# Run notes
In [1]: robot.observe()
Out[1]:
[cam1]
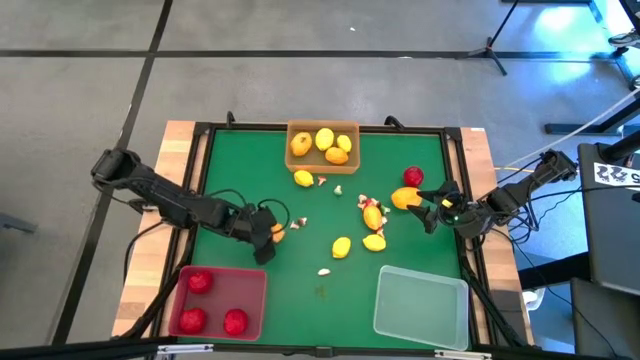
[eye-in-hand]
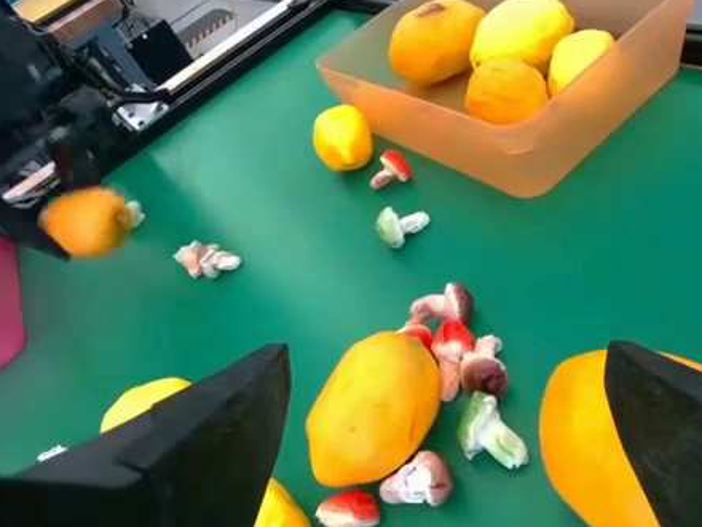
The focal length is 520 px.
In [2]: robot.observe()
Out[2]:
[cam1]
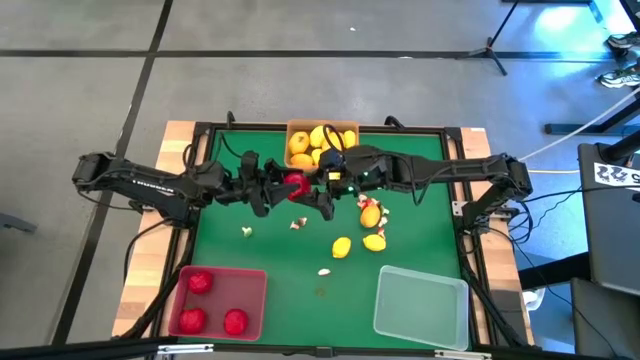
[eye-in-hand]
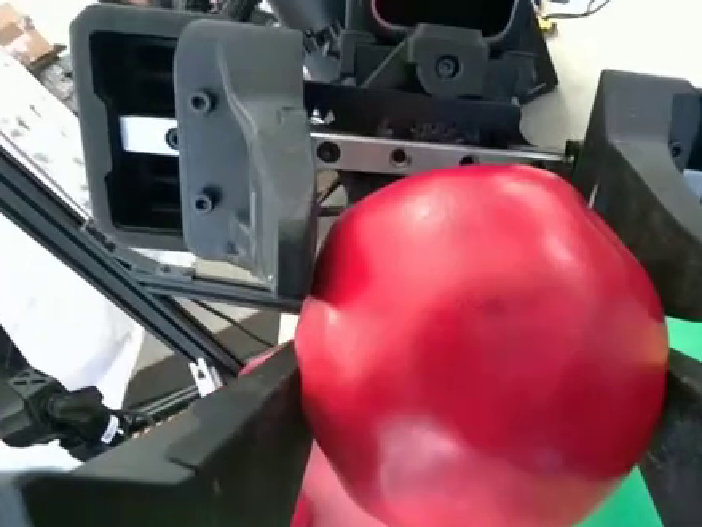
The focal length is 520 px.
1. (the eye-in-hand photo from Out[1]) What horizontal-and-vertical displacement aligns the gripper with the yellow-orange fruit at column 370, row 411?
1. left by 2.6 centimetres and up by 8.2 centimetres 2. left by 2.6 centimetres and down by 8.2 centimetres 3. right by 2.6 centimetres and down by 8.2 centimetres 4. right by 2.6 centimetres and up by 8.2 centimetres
2
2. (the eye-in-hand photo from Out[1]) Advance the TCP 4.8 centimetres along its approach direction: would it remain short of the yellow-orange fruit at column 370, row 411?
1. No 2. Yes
2
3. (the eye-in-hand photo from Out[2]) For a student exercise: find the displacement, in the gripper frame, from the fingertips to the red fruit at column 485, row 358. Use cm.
right by 0.1 centimetres, up by 1.8 centimetres and back by 2.9 centimetres
